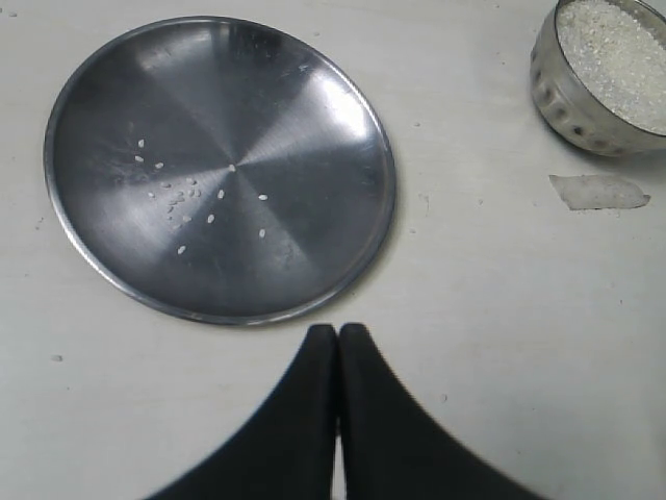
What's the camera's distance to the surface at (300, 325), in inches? It's about 11.2 inches away.
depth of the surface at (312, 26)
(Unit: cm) Its depth is about 37.9 centimetres.
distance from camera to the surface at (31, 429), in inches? The depth is 9.1 inches.
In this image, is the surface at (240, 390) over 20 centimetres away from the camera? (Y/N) Y
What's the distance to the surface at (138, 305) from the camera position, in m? Roughly 0.264 metres.
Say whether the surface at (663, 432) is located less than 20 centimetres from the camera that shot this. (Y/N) N
